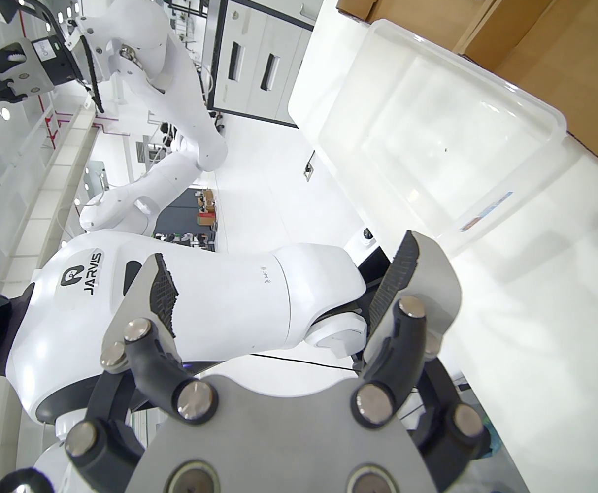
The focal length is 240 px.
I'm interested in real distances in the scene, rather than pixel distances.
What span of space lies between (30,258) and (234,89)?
197.90 inches

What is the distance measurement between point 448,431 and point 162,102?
49.9cm

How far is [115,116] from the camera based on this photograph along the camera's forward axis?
4.566 meters

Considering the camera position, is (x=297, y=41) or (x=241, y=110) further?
(x=241, y=110)

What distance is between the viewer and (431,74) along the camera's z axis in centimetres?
34.3

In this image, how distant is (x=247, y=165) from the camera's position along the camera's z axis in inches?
132.32

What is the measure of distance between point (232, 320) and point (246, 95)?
84.9 cm

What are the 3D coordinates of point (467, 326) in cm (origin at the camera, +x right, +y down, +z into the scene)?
(22.8, 11.0, 32.2)

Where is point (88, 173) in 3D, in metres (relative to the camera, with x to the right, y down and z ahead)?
(-4.487, -1.545, 4.608)

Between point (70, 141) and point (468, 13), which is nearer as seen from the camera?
point (468, 13)

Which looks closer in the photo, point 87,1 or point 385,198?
point 385,198

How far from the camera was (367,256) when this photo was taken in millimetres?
927

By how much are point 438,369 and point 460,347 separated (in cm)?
32.4

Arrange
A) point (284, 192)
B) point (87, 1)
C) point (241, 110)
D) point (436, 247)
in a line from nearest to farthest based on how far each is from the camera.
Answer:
point (436, 247), point (241, 110), point (284, 192), point (87, 1)

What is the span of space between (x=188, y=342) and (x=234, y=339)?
80 mm

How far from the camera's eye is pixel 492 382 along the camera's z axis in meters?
0.294

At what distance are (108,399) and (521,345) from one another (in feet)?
1.246

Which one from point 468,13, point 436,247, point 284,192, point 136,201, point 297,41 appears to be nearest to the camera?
point 436,247

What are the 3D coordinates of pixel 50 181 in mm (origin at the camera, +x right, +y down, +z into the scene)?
(-4577, -1182, 3867)

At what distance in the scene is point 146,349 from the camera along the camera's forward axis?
0.069m

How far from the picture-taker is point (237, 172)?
3.672 metres

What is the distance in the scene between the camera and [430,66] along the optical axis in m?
0.342

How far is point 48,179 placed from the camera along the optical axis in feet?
12.665
